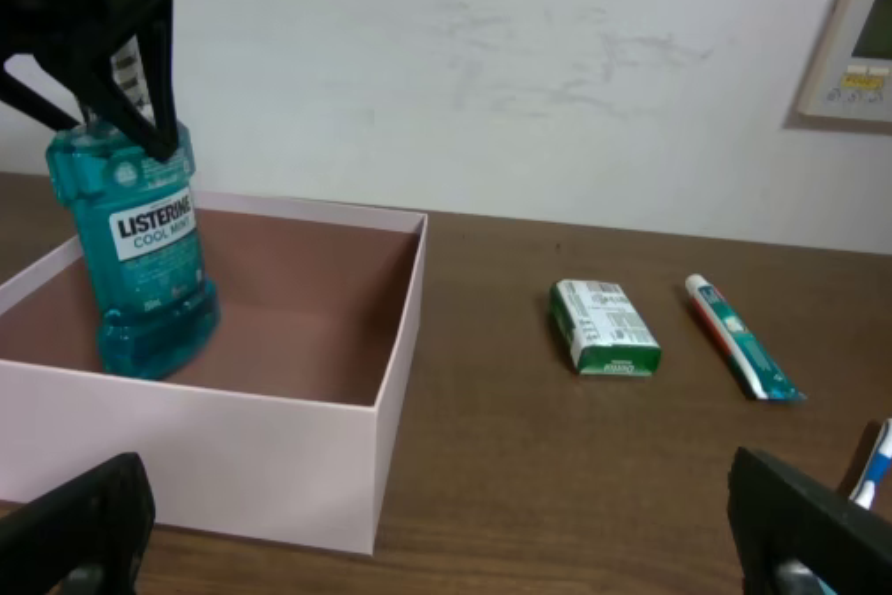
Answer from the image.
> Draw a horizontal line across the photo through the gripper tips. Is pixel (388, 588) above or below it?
below
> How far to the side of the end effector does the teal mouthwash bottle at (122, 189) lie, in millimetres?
left 144
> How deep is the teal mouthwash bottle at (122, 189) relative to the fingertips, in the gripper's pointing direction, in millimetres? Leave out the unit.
188
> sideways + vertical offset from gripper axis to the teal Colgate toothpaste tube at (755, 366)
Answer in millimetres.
right 229, then down 152
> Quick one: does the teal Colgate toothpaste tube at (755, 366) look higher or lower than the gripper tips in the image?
higher
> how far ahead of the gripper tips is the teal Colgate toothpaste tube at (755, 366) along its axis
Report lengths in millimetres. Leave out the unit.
266
